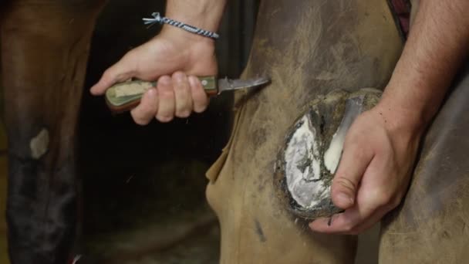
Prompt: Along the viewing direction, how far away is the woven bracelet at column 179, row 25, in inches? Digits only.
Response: 48.4

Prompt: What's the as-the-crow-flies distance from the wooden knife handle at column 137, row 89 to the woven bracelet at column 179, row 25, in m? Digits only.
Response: 0.103

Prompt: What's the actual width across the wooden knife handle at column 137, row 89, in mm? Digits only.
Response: 24

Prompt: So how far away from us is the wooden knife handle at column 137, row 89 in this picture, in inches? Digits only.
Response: 46.2

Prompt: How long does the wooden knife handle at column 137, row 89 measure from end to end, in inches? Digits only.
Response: 4.8

